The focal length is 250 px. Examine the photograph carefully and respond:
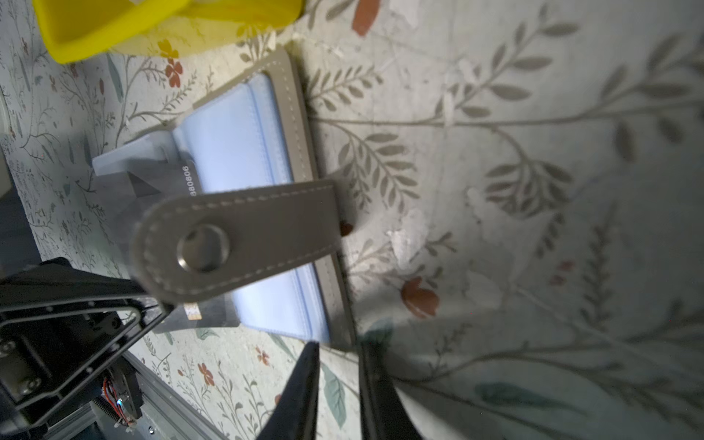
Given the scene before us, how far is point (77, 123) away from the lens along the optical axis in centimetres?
20.2

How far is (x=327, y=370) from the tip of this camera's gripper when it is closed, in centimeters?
2.2

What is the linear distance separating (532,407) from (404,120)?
0.083m

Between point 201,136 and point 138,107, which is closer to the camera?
point 201,136

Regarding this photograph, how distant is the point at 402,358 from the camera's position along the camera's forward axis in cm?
8.8

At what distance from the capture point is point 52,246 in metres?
0.378

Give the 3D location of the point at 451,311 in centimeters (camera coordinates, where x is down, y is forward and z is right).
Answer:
(2.7, 7.4, 3.4)

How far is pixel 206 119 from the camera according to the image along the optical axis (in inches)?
3.92

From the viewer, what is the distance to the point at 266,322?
11.4cm

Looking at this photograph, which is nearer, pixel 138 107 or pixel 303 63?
pixel 303 63

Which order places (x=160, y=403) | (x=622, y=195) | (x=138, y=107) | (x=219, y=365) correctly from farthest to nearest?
(x=160, y=403), (x=219, y=365), (x=138, y=107), (x=622, y=195)

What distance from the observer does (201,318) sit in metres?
0.138

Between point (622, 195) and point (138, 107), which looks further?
point (138, 107)

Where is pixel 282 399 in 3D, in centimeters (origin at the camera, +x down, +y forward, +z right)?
(4.6, 6.6, -1.5)

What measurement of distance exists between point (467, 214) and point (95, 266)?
372 mm

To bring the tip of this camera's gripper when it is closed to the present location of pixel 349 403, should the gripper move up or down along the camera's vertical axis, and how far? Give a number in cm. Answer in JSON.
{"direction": "down", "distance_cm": 2.6}

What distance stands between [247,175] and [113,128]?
145mm

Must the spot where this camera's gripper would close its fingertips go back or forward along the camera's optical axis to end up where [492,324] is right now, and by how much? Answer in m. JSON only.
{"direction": "back", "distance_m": 0.025}

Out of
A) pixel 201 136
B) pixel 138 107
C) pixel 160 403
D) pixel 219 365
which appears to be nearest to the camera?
pixel 201 136

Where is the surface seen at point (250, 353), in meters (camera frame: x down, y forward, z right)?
(0.074, 0.141, -0.051)

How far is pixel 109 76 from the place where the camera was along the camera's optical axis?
6.08 inches

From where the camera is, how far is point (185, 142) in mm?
114

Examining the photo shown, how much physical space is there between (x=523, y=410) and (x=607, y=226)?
0.174 feet

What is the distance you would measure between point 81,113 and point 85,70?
0.039 m

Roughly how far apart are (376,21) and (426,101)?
25 mm

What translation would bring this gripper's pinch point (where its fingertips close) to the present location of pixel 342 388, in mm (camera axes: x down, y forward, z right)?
(21, 13, 2)

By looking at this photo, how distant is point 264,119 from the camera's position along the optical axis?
0.085 meters
